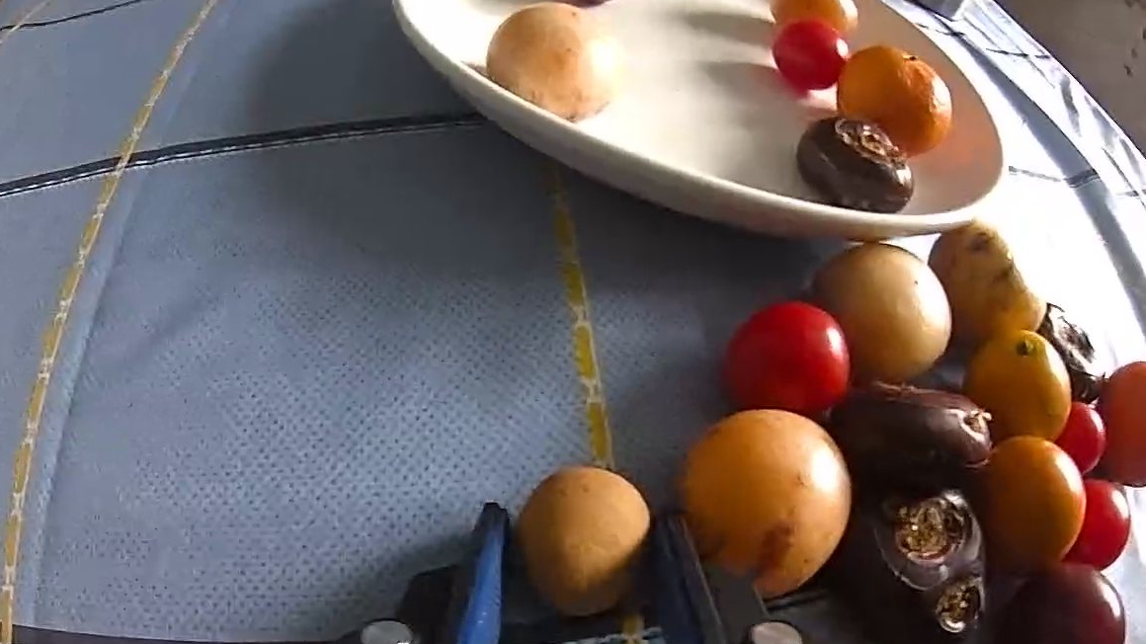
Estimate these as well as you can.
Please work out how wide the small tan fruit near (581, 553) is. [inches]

About 1.0 inches.

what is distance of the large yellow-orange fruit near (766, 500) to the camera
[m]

About 0.111 meters.

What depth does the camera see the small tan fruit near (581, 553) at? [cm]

About 10.8 centimeters.

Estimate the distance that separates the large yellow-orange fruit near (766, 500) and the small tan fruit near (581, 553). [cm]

About 3.7 centimeters.

